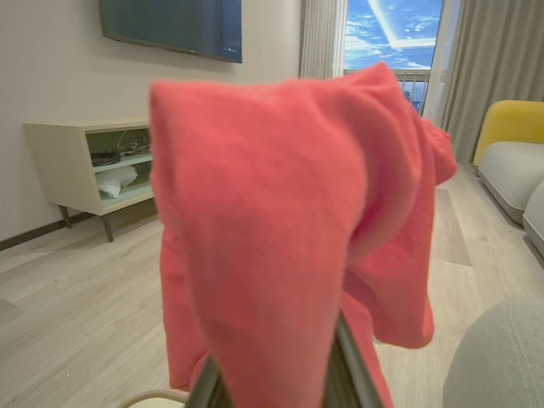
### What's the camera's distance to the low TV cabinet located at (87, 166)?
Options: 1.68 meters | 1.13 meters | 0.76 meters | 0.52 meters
1.13 meters

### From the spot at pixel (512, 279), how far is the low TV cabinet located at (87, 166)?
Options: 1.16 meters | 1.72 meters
1.72 meters

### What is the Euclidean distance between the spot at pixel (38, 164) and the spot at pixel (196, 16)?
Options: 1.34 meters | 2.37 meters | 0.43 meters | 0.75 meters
1.34 meters

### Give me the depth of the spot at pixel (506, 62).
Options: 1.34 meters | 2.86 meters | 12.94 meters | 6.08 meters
2.86 meters

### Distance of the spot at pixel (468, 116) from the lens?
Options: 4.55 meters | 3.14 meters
3.14 meters

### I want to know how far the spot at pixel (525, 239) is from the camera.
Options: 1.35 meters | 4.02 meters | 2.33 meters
1.35 meters

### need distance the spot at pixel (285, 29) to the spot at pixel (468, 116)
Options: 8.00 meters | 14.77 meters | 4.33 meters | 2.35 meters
2.35 meters

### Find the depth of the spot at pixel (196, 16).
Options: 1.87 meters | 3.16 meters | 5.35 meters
1.87 meters

